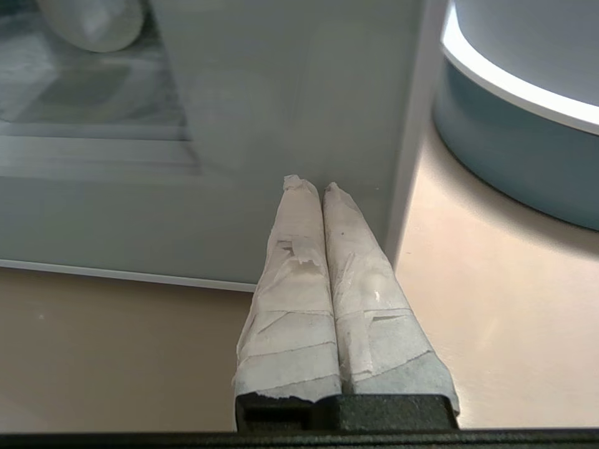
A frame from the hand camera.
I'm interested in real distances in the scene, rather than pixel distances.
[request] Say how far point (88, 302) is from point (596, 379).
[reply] About 20.8 centimeters.
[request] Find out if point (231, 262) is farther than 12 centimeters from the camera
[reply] Yes.
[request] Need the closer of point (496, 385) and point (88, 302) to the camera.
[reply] Point (496, 385).
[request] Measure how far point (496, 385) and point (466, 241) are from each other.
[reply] About 6.6 centimeters.
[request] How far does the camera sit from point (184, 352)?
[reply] About 16.4 centimeters.
